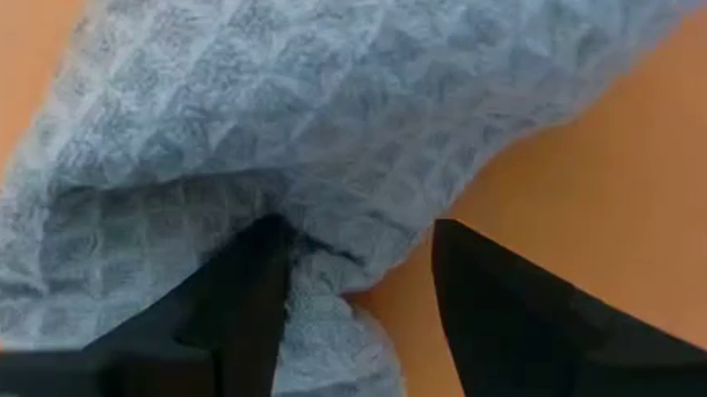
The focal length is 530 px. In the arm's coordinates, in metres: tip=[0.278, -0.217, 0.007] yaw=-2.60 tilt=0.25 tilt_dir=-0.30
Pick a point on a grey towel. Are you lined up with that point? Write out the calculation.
Grey towel: pixel (333, 62)
Going straight down, the gripper lands at: (371, 252)
Offset right in the picture: about -0.003 m
Offset up in the picture: about 0.038 m
Picture right, in the arm's axes = (cos(yaw), sin(yaw)) = (cos(-2.60), sin(-2.60)) = (-0.857, -0.516)
Picture up, in the arm's axes = (-sin(yaw), cos(yaw)) = (0.516, -0.857)
Move = offset right * picture right + offset up * picture up = -0.003 * (-0.857, -0.516) + 0.038 * (0.516, -0.857) = (0.022, -0.031) m
Goal = tip + move = (0.278, -0.217) + (0.022, -0.031) = (0.300, -0.248) m
Length of the move = sqrt(0.022^2 + (-0.031)^2) = 0.038 m
Lined up (within 0.02 m)? 0.038 >= 0.02, so no
